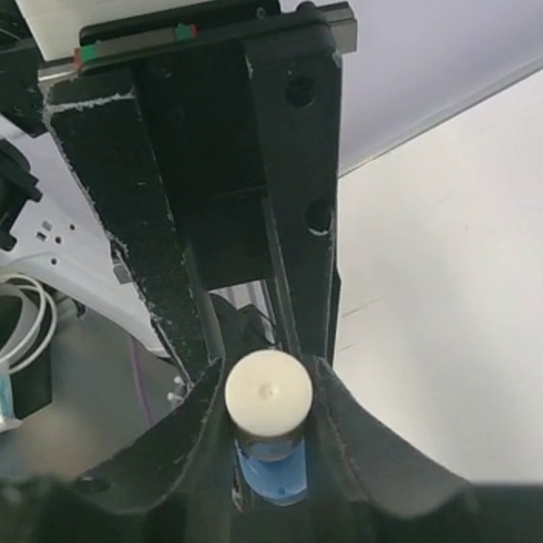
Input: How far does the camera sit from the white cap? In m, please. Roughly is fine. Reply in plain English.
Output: The range from the camera to the white cap is 0.11 metres.
